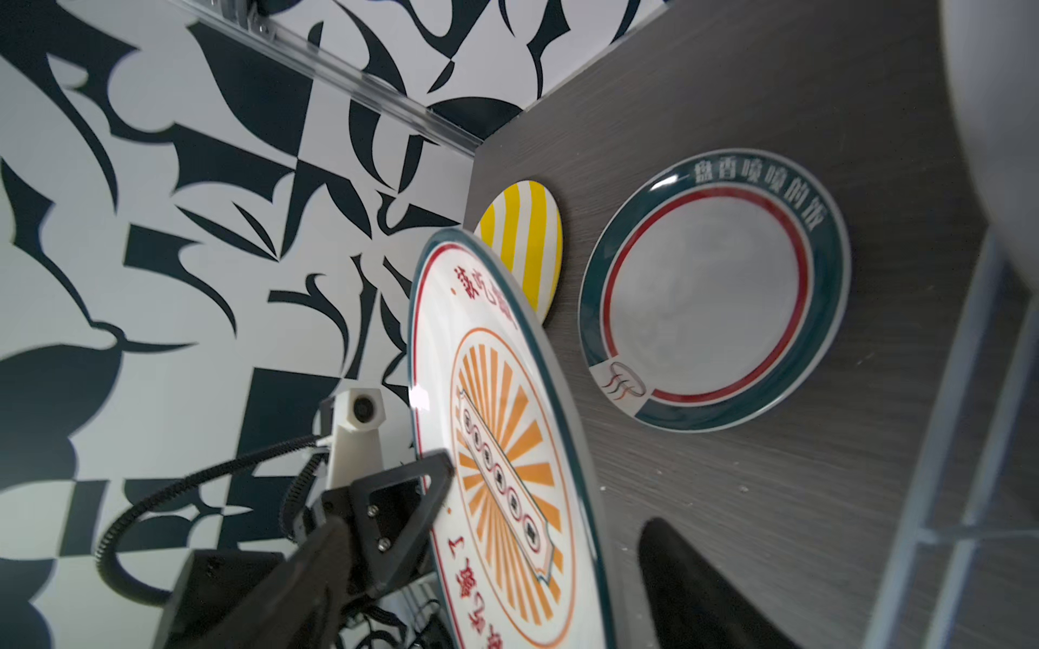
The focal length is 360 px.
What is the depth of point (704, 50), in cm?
33.0
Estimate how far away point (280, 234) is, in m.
0.601
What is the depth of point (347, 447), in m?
0.283
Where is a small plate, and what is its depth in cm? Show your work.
Pixel: (719, 269)
Opposite edges: (625, 202), (803, 379)
Span in the image = √((803 − 625)² + (379 − 202)²) = 251 px
Physical span ≈ 19.8 cm
Depth = focal length × physical span / span in the image = 360 × 19.8 / 251 = 28.4 cm
